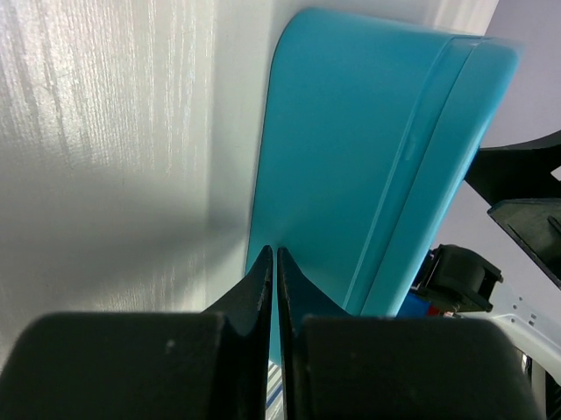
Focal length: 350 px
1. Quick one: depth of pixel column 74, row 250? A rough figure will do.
approximately 8 cm
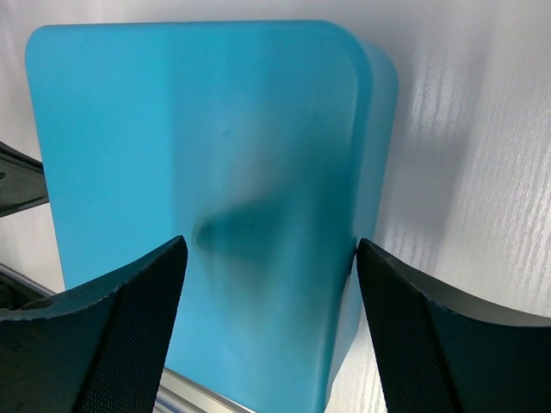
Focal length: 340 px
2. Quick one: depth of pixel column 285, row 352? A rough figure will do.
approximately 15 cm
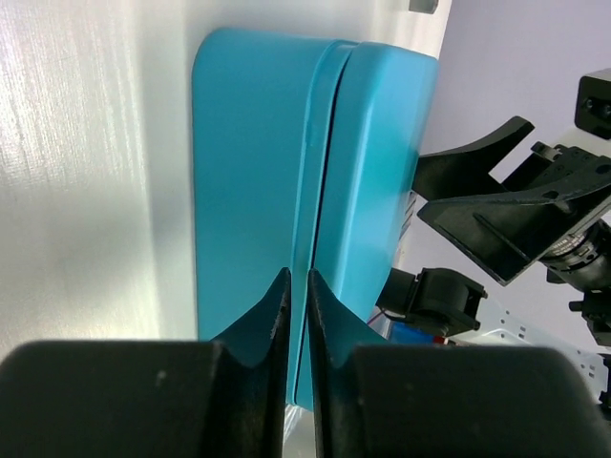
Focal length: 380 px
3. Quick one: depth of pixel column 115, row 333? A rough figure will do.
approximately 15 cm
